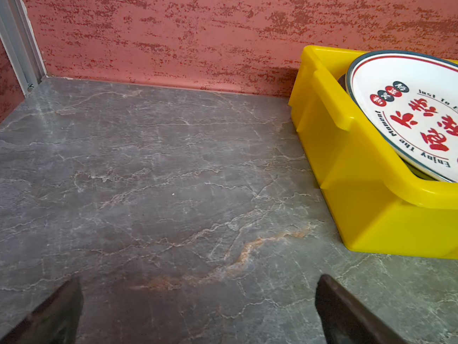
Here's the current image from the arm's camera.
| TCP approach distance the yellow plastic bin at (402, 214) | 2.9 inches. |
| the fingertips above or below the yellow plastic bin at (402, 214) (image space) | Below. |
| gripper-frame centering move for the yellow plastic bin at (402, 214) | Right: 5.9 inches, then down: 1.1 inches. |
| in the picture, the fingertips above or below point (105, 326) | Above. |
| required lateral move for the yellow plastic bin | Right. |
